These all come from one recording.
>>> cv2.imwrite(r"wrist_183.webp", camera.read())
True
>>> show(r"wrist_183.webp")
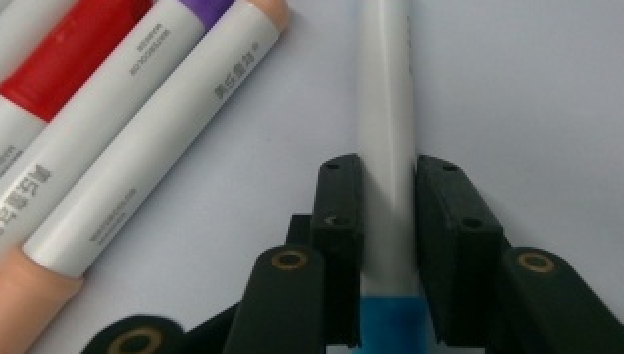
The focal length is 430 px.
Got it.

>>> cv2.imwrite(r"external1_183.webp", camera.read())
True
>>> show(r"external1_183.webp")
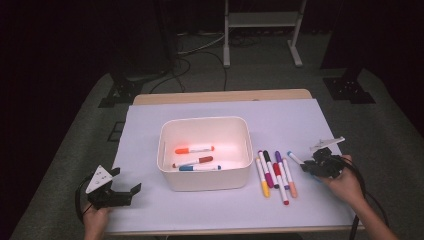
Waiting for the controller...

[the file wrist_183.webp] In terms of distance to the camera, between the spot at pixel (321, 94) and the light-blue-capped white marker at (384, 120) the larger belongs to the spot at pixel (321, 94).
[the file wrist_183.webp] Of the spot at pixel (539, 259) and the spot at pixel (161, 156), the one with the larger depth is the spot at pixel (161, 156).
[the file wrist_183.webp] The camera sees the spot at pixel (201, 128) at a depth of 116 millimetres.
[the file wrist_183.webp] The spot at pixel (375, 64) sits 96 millimetres from the camera.
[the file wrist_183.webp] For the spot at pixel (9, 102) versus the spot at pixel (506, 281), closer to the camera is the spot at pixel (506, 281).
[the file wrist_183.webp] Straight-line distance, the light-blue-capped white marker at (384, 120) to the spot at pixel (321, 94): 35 millimetres.
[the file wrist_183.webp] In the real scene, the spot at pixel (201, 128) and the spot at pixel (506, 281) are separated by 84 millimetres, point to point.
